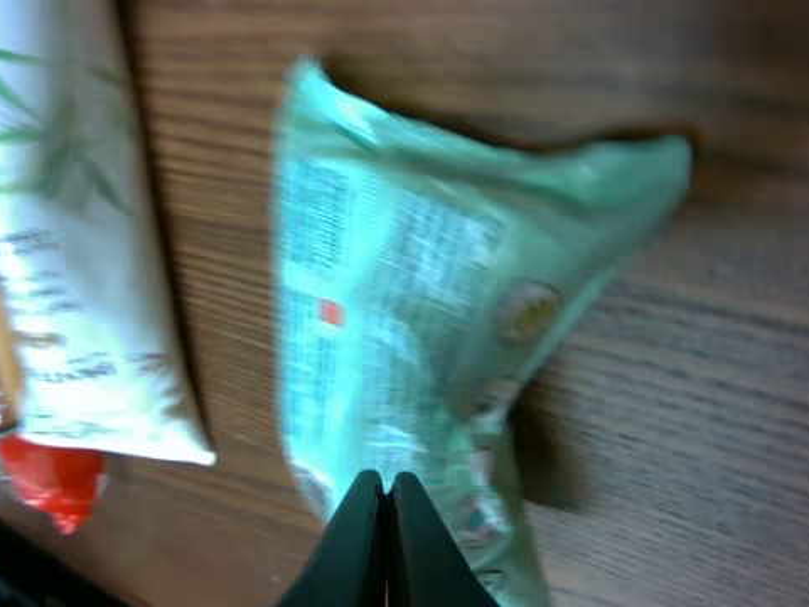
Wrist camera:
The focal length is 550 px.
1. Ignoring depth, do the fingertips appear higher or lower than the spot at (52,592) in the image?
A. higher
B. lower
A. higher
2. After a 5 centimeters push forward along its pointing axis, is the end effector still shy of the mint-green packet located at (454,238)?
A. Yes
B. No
B. No
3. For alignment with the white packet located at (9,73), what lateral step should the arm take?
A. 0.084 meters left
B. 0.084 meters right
A. 0.084 meters left
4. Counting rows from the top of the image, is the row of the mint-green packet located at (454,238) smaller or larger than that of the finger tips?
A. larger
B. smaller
B. smaller
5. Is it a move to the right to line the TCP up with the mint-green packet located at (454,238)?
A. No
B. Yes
B. Yes
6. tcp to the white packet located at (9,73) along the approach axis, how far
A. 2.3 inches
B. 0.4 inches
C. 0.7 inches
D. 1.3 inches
A. 2.3 inches
